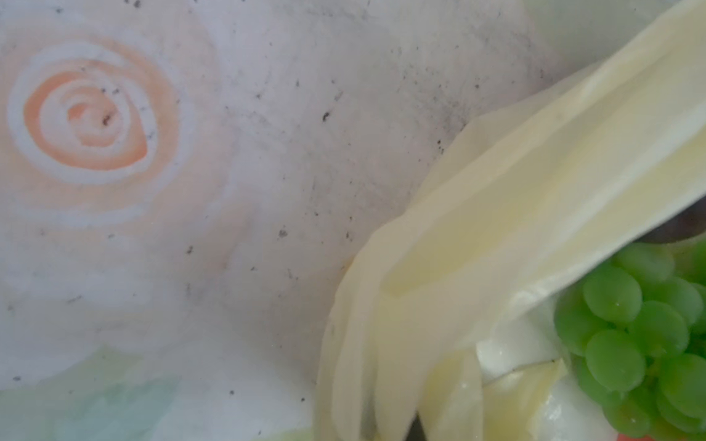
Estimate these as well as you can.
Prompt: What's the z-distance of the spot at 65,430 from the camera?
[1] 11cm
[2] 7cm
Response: [1] 11cm

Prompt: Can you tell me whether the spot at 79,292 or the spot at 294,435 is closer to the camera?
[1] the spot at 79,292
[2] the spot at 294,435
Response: [1] the spot at 79,292

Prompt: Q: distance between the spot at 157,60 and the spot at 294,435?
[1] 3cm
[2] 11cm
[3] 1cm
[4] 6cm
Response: [2] 11cm

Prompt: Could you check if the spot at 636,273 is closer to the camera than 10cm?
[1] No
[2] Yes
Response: [1] No

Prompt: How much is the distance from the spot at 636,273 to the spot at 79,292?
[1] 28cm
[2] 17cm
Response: [2] 17cm

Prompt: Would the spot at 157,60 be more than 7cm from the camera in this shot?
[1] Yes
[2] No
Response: [1] Yes

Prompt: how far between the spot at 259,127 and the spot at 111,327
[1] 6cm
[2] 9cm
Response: [1] 6cm

